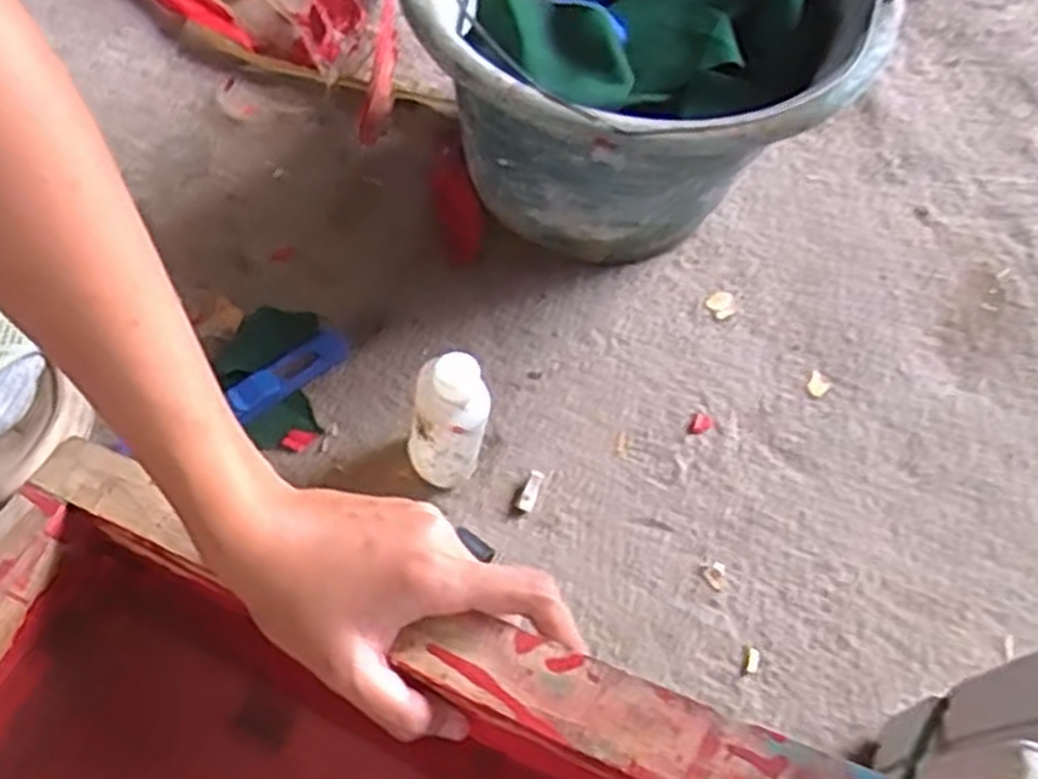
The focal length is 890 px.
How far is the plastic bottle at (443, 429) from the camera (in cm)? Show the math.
Edges: (461, 351), (441, 491)
Physical size ≈ 6.8 cm
Size in the image = sqrt((461 - 441)^2 + (491 - 351)^2) = 141 px
Distance from the camera = focal length * physical size / size in the image = 890 * 6.8 / 141 = 42.9 cm
